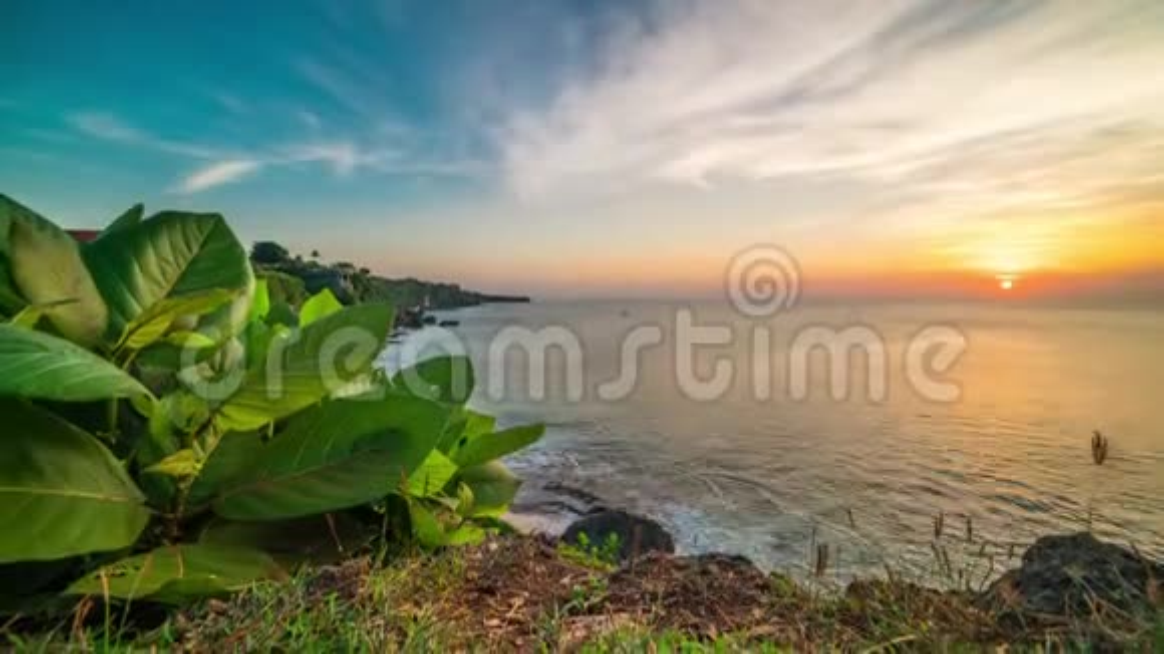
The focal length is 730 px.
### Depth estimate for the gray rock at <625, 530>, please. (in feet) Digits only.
9.5

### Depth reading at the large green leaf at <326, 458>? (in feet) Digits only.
1.8

